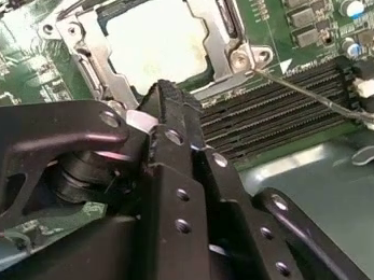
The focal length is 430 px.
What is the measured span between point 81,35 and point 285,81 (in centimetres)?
10.7

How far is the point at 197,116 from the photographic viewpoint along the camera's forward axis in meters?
0.15

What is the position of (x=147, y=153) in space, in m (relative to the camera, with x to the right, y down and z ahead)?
(-0.011, 0.004, 0.112)

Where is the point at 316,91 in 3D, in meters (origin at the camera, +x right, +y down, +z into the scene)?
(0.067, -0.025, 0.232)

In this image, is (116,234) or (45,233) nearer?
(116,234)

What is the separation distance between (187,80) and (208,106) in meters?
0.02

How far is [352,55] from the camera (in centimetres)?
21.6

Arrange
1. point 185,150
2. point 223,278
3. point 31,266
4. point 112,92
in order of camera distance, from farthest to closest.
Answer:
1. point 112,92
2. point 185,150
3. point 223,278
4. point 31,266

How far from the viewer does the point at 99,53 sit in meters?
0.21

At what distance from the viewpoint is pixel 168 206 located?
8.6cm

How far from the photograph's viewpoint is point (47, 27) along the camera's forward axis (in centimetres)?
20.6

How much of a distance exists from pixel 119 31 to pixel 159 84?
0.06 meters

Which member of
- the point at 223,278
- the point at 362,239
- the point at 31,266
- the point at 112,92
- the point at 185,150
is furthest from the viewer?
the point at 112,92

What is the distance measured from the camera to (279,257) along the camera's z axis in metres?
0.09

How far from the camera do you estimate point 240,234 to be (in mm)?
94

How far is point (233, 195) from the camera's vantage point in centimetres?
11.0

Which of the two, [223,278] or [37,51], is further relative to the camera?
[37,51]

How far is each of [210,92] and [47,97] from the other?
8.7 centimetres

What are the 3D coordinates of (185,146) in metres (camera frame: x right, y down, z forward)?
(-0.001, 0.002, 0.122)

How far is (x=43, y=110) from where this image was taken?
3.82 inches

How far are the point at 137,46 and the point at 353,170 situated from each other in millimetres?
128

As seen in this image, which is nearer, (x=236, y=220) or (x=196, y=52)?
(x=236, y=220)

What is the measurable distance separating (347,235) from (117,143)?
0.13m
